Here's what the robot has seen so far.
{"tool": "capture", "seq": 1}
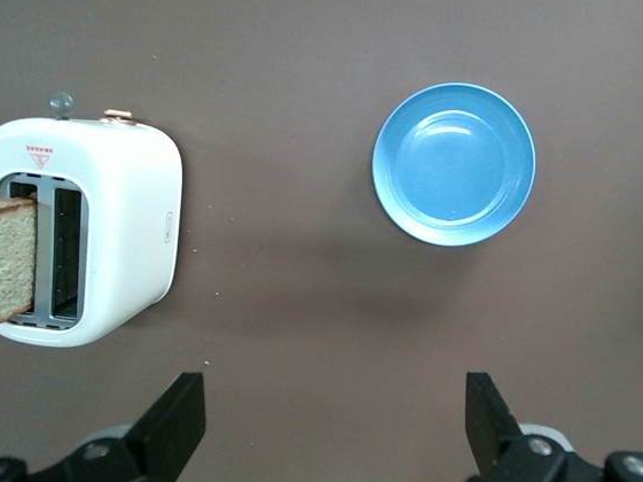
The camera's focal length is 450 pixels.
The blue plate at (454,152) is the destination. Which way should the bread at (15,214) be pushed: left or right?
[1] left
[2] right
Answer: [2]
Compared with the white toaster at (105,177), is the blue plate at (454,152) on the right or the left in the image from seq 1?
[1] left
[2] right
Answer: [2]
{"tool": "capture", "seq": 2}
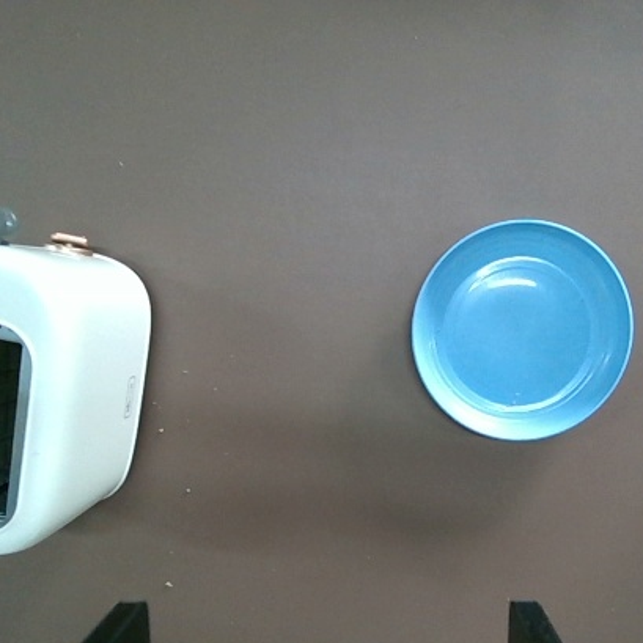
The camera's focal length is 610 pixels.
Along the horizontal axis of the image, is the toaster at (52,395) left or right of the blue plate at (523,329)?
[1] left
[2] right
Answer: [1]
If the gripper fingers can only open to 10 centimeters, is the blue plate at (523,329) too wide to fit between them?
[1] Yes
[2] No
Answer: [1]
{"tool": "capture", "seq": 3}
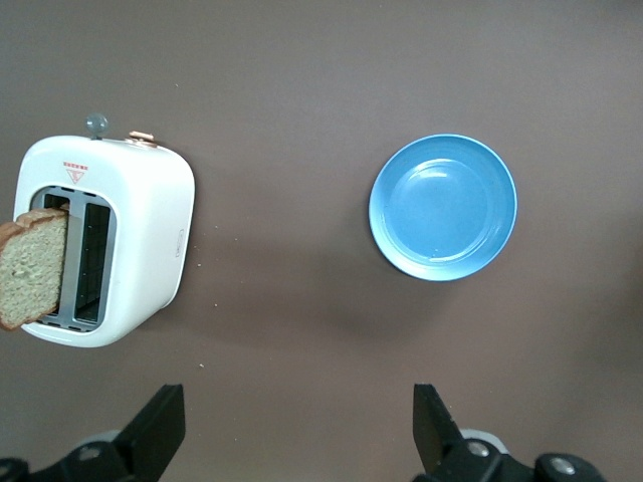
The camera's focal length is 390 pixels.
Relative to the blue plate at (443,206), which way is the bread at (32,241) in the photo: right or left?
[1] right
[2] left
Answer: [2]
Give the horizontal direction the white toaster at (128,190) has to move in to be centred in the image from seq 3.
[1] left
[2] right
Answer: [2]
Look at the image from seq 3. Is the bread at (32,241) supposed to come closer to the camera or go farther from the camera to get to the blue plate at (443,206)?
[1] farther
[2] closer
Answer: [1]
